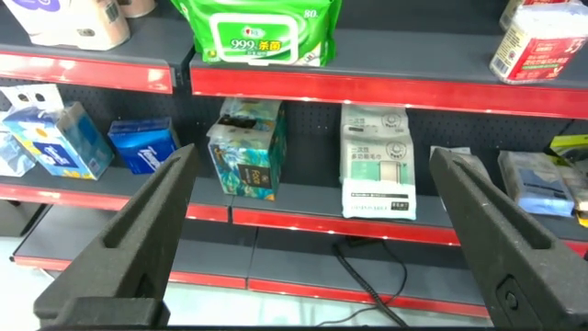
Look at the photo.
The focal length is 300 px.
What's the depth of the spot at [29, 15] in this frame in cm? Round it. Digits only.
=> 44
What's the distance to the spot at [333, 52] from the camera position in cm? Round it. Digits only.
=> 45
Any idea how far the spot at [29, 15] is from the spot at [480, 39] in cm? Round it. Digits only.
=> 70
